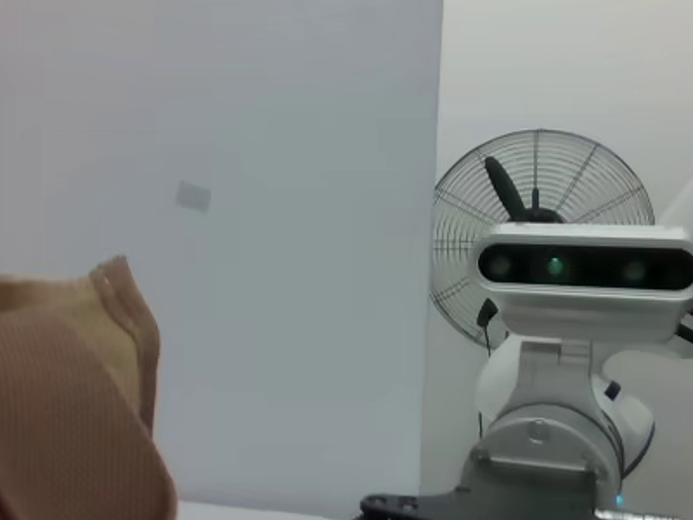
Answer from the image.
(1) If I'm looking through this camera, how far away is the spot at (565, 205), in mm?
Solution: 2448 mm
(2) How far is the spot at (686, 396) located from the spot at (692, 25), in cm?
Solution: 81.1 cm
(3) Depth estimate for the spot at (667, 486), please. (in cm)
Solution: 245.4 cm
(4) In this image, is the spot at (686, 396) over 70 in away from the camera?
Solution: yes
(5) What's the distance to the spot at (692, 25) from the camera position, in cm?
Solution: 238.8 cm
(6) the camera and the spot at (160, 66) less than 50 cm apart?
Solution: no
